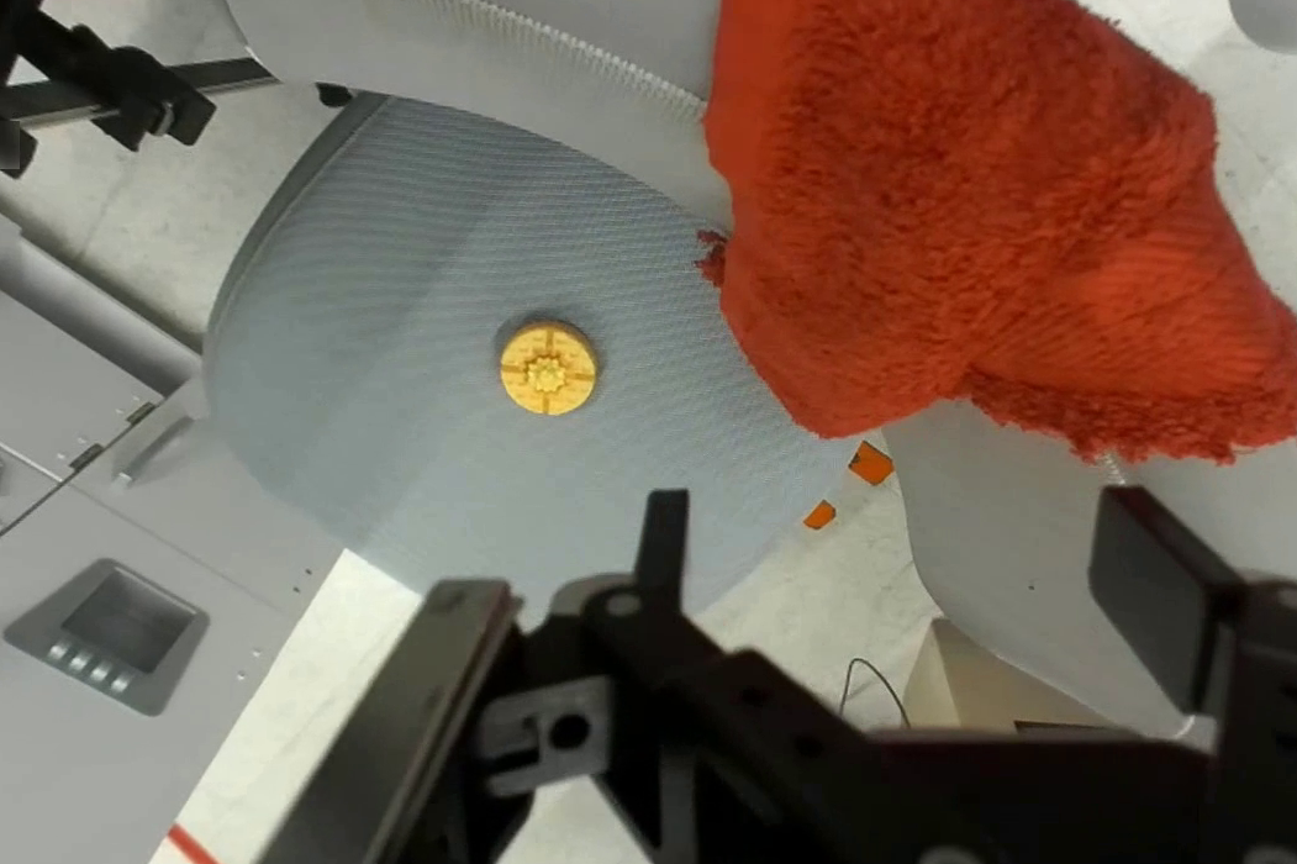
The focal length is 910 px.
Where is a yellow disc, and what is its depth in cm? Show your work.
Pixel: (548, 356)
Opposite edges: (500, 369), (596, 369)
Size in pixels = 596 - 500 = 96 px
Real size ≈ 7.2 cm
Depth = focal length · real size / size in pixels = 910 · 7.2 / 96 = 68.2 cm
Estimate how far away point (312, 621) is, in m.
1.352
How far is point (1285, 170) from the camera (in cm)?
104.7
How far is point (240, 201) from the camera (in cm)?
104.1
